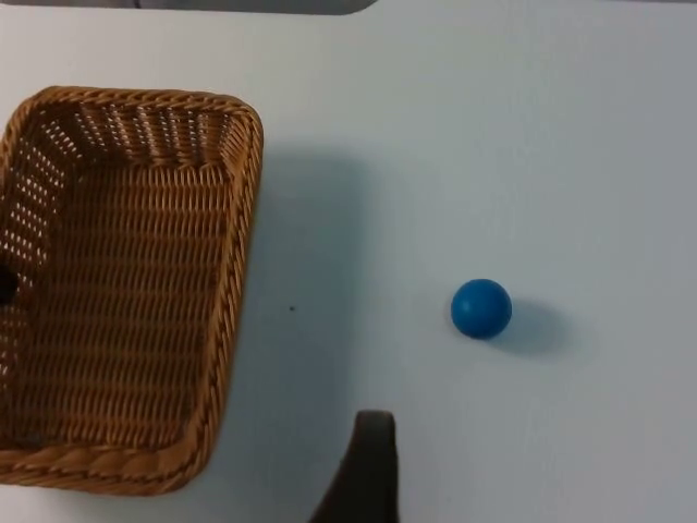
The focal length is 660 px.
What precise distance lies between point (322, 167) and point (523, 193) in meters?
0.169

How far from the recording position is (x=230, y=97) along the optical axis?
0.524 meters

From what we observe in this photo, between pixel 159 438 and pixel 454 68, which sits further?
pixel 454 68

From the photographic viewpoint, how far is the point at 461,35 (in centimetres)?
62.3

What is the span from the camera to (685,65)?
0.590 meters

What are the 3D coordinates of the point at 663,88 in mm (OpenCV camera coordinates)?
(274, -166, 581)

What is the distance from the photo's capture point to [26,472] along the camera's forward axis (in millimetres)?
419

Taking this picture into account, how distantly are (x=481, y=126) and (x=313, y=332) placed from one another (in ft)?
0.772

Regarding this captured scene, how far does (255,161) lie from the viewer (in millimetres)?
505

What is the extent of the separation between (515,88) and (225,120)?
0.258 metres

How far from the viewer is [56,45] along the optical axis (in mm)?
645

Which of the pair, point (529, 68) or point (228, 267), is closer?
point (228, 267)

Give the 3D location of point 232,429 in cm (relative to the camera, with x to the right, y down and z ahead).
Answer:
(-8.3, 10.8, 48.2)

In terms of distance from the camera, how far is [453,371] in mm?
489

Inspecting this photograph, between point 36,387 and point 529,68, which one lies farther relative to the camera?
point 529,68

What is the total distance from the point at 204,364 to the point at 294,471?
0.099m

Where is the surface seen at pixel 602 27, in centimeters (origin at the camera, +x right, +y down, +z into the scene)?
(23.4, -23.2, 61.5)

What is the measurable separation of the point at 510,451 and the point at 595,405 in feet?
0.228

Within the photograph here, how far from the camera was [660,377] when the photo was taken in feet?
1.566

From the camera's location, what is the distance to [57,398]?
1.600ft

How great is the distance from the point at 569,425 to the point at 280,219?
0.898 feet
